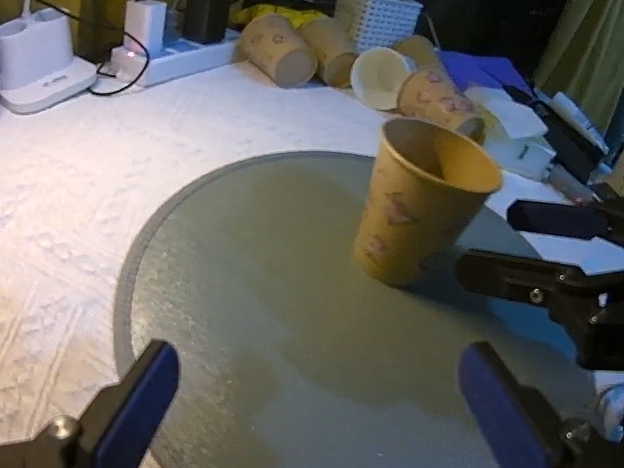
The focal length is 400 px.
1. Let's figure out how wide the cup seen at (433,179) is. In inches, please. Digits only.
2.3
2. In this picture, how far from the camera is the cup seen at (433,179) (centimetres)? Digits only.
18.3
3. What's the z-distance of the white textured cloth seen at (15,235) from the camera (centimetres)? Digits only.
19.8
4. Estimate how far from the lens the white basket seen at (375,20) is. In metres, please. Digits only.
0.494
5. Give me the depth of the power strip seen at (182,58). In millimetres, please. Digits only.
395
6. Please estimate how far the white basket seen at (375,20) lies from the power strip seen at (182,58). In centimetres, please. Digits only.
27.2
